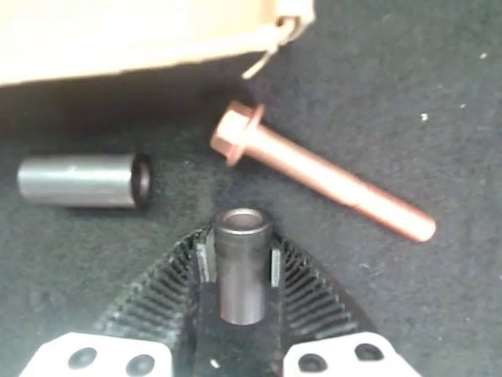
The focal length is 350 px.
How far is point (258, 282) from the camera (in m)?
0.119
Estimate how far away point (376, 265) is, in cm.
13.2
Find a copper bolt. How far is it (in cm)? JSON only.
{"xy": [239, 135], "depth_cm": 10.8}
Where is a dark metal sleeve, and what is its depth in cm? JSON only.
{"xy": [110, 181], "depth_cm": 11.2}
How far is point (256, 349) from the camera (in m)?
0.145
